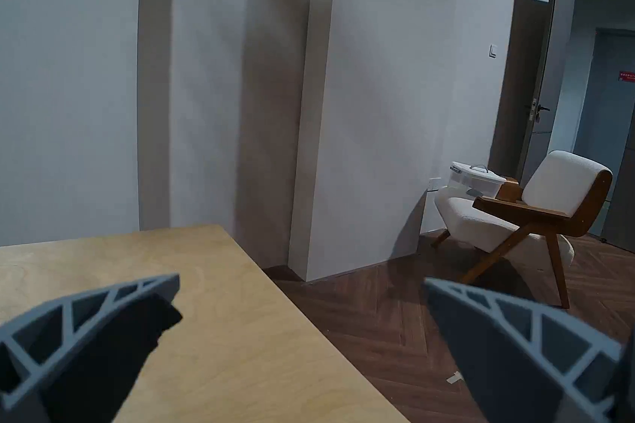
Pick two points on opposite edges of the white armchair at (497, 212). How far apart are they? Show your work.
Real span ≈ 76.1 cm
Edges: (437, 197), (583, 234)
Span in pixels = √((583 − 437)² + (234 − 197)²) = 151 px
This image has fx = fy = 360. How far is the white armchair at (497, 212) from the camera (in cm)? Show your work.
Depth = focal length × real span ÷ span in pixels = 360 × 76.1 ÷ 151 = 181.4 cm
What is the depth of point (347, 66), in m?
1.66
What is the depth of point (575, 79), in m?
4.18
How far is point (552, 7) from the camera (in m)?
2.45
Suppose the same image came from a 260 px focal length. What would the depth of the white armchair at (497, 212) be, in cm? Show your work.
Depth = focal length × real span ÷ span in pixels = 260 × 76.1 ÷ 151 = 131.0 cm
